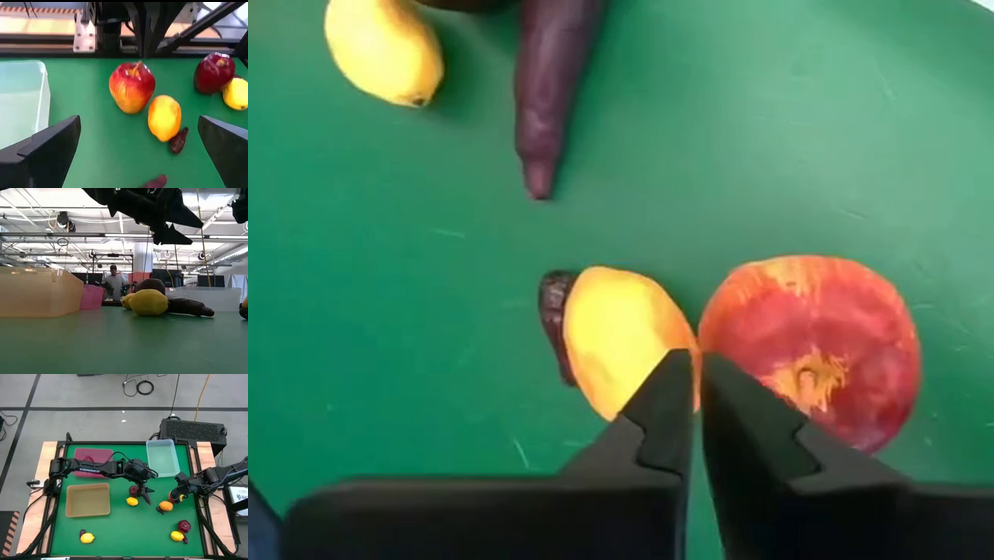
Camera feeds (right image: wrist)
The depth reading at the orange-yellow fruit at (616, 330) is twenty centimetres.
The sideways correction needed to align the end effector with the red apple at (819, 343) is four centimetres right.
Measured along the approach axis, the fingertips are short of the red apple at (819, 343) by four centimetres.
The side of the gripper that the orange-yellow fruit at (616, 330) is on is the left.
